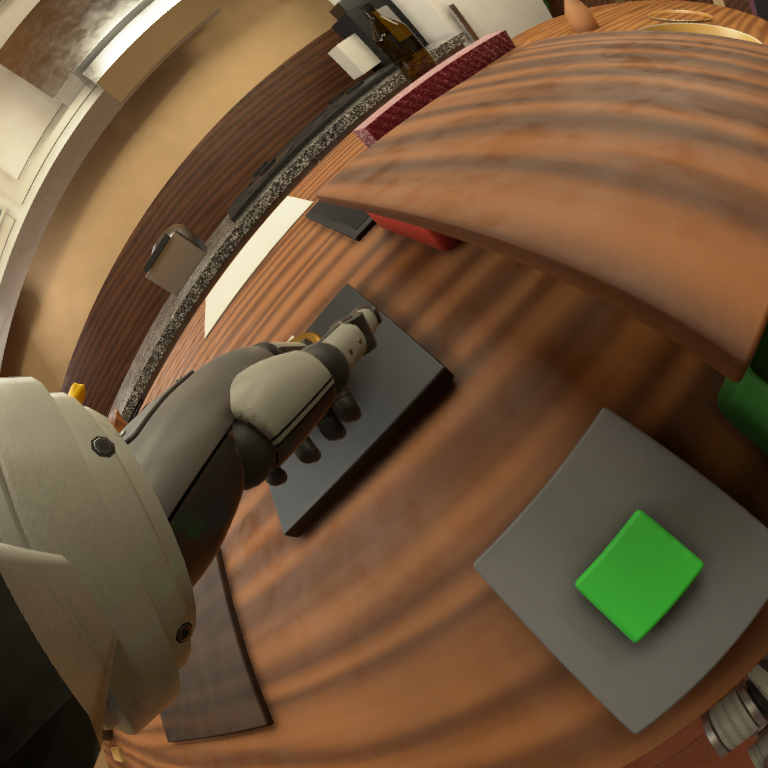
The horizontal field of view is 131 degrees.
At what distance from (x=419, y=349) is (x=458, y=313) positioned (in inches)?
1.59

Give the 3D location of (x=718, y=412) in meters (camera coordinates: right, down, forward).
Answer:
(0.150, 0.013, 0.097)

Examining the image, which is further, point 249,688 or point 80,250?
point 80,250

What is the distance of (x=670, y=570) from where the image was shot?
6.3 centimetres

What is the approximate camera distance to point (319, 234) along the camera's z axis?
1.486 feet

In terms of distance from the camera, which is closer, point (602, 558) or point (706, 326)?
point (706, 326)

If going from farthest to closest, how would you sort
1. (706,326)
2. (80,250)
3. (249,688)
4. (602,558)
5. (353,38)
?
(80,250)
(353,38)
(249,688)
(602,558)
(706,326)

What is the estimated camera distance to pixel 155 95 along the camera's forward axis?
1183 mm

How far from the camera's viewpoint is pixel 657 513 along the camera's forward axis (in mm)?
80

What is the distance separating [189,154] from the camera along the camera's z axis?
1.471m

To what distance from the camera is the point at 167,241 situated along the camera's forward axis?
116.6 cm

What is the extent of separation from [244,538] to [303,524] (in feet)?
0.309

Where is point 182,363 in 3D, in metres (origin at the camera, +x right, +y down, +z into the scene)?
(-0.454, -0.046, 0.666)

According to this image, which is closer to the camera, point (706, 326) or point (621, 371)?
point (706, 326)

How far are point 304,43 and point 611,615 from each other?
274.0 centimetres

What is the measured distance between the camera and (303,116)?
1640 millimetres

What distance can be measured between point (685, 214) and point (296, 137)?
1808 millimetres

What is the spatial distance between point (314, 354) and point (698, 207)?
0.133m

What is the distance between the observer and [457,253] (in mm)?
249

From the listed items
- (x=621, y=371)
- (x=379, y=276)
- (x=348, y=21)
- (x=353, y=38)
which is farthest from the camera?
(x=353, y=38)

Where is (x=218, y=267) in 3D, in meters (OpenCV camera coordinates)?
(-0.636, -0.448, 1.135)

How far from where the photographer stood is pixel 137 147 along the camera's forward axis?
1.333m

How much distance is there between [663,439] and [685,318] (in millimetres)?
86
